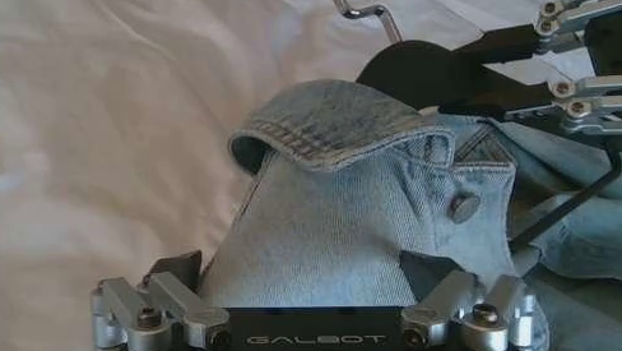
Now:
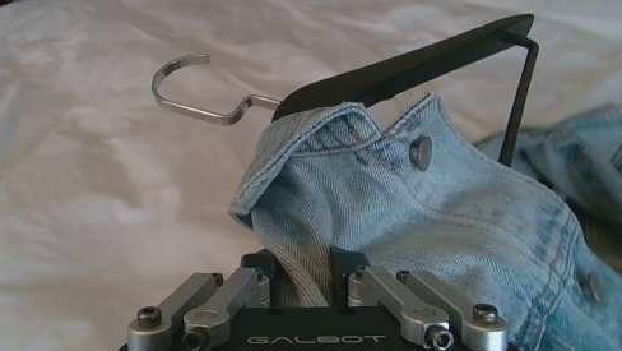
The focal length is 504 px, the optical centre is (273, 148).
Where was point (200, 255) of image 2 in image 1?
[71, 236]
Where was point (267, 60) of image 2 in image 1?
out of view
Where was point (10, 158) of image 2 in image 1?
out of view
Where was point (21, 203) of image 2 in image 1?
out of view
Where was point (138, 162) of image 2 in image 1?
out of view
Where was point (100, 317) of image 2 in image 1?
out of view
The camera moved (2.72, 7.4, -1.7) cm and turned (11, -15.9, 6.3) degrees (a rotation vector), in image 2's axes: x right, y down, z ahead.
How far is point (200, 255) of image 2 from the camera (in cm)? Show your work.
Match in image 1: (71, 236)
Lens distortion: small
Corrected for the turn = (71, 236) rotated by (-11, 15.9, -6.3) degrees = (230, 346)
Disparity in y = 346 - 255 = 91 px
Pixels from centre = 346 - 148 = 198 px
Depth = (focal length * move down - pixels from centre * move ahead) / disparity = (504 * 7.4 - 198 * (-1.7)) / 91 = (3729.6 - (-336.6)) / 91 = 4066.2 / 91 = 44.7 cm
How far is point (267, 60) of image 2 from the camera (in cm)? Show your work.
Match in image 1: out of view, so can't triangulate
Estimated depth: about 83.7 cm
